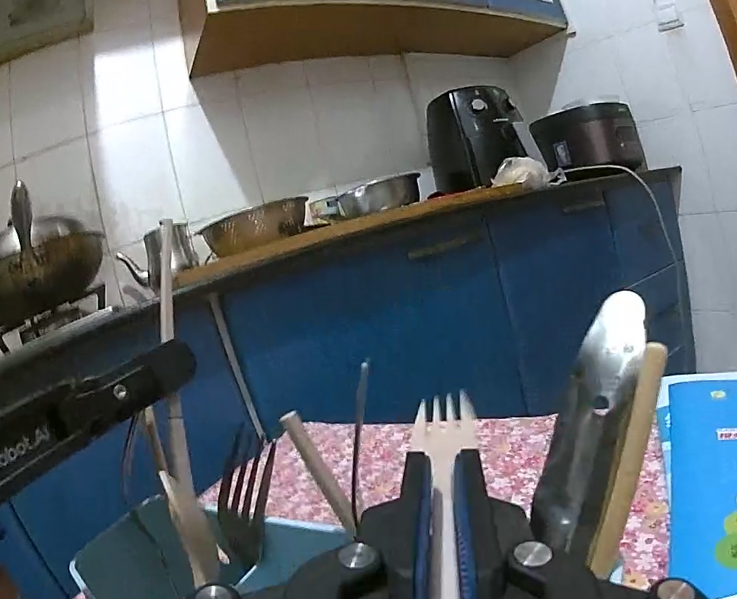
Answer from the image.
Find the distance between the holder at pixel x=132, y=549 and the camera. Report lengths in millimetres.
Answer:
165 millimetres
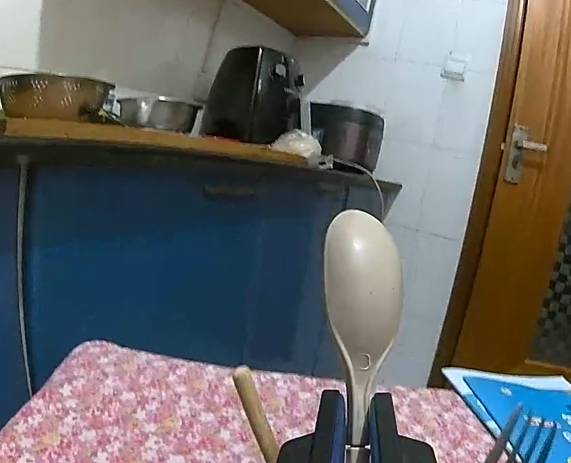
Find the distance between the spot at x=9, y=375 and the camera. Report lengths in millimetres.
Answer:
395 millimetres
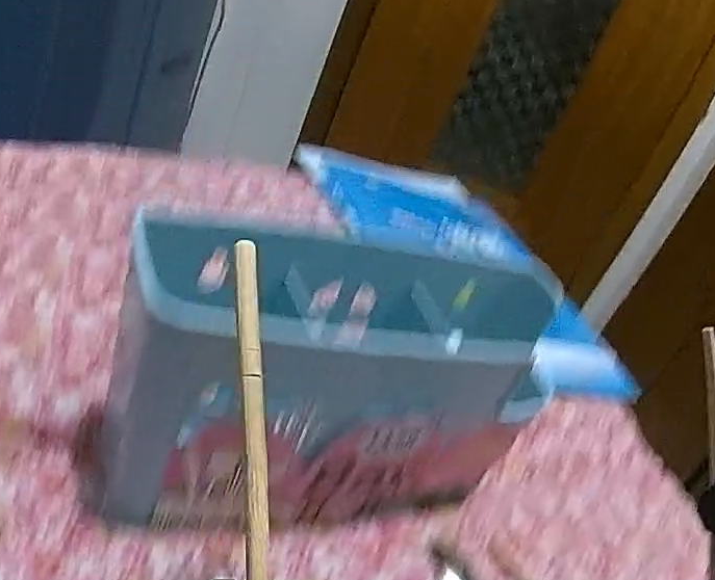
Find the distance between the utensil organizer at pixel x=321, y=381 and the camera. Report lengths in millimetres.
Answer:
206 millimetres
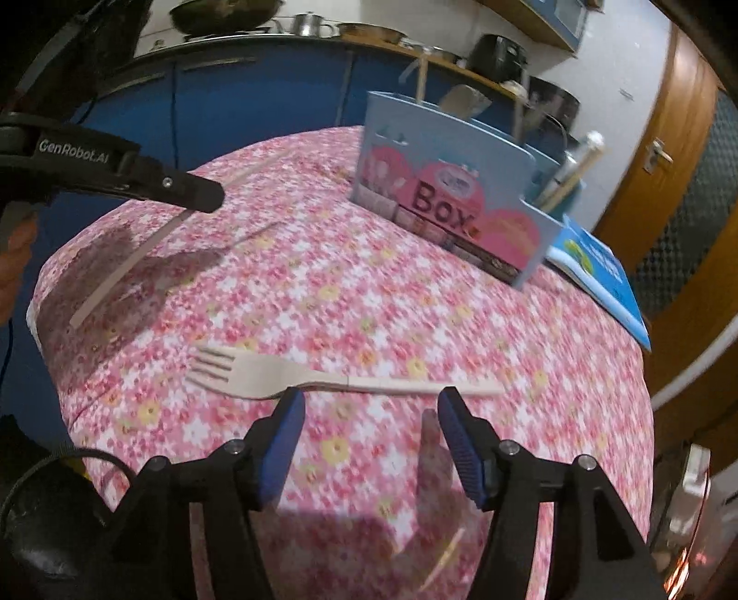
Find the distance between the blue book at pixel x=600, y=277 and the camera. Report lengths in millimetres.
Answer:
280 millimetres
